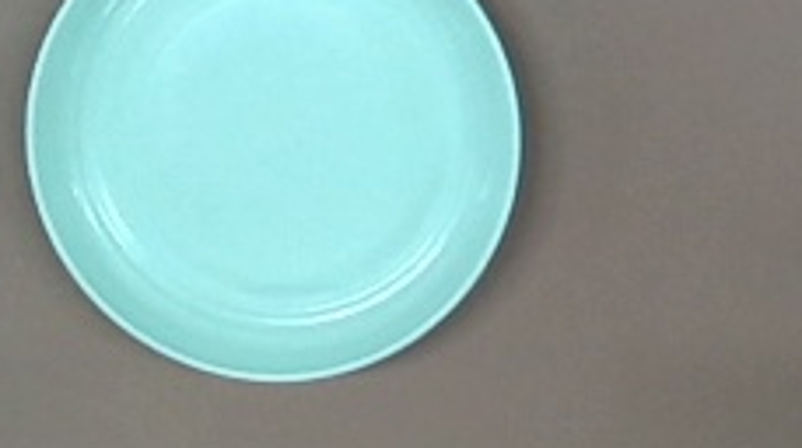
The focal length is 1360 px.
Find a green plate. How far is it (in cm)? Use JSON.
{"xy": [271, 113], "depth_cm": 56.5}
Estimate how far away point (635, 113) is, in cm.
56.5
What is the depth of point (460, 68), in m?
0.554
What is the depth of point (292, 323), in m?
0.571
